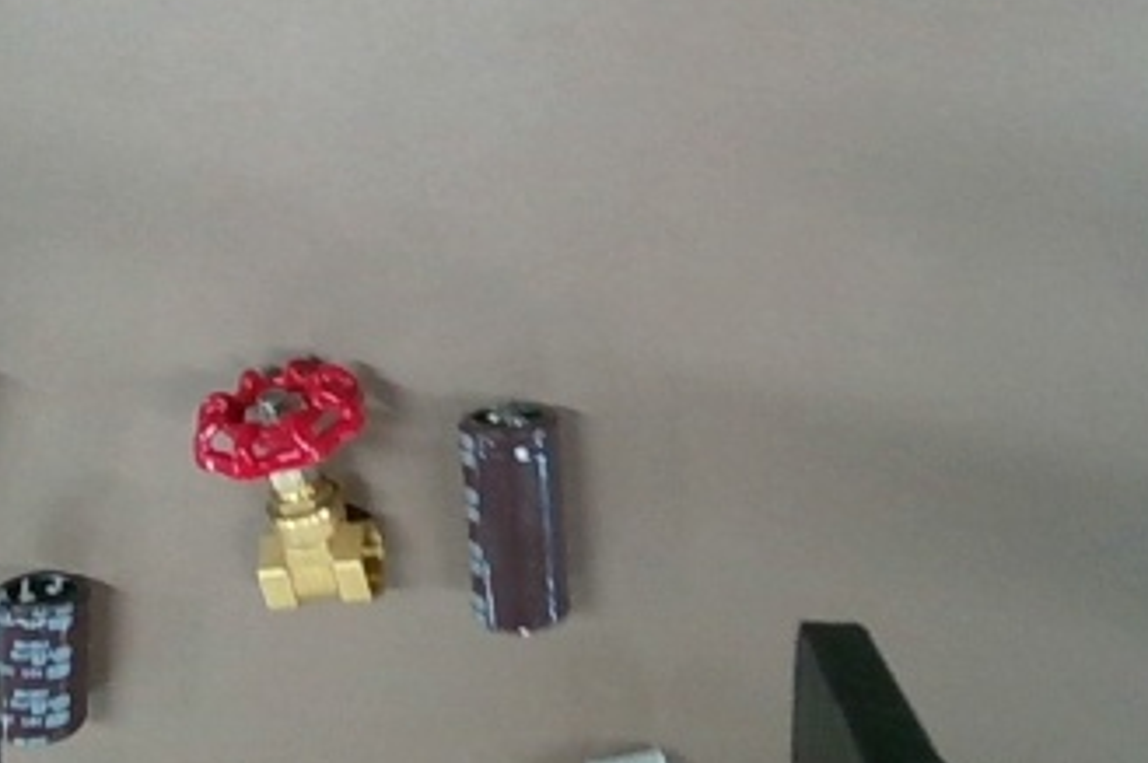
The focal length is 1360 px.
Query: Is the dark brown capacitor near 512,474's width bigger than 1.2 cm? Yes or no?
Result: Yes
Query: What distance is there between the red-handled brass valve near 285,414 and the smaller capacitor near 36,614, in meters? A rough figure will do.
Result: Close to 0.11 m.
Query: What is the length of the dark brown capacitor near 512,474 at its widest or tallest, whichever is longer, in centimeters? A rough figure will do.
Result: Around 7 cm long.
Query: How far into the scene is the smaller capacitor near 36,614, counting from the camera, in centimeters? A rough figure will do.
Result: It's about 42 cm away.
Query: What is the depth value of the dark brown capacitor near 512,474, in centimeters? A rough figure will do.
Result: 39 cm, roughly.
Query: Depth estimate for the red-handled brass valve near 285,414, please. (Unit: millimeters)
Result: 390 mm or so.
